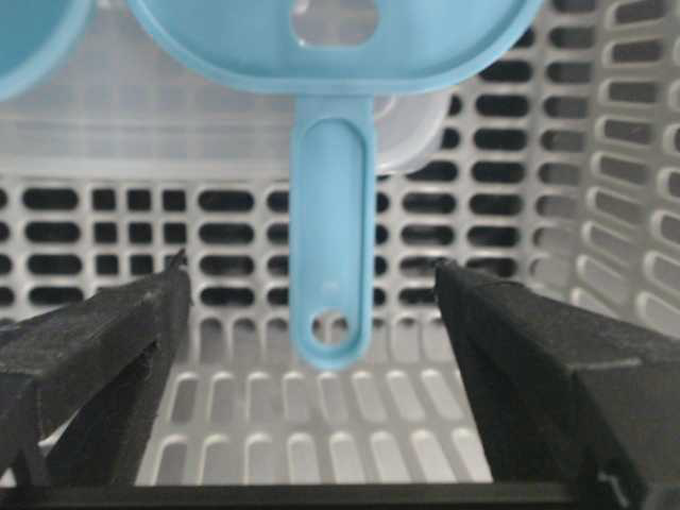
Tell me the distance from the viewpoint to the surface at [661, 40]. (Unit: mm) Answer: 233
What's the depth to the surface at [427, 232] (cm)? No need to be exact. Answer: 30
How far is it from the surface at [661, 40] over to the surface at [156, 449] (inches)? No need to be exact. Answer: 9
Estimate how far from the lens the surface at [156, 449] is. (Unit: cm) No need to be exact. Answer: 24
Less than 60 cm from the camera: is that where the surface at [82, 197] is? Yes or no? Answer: Yes.
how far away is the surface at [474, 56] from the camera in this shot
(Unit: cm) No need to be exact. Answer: 19
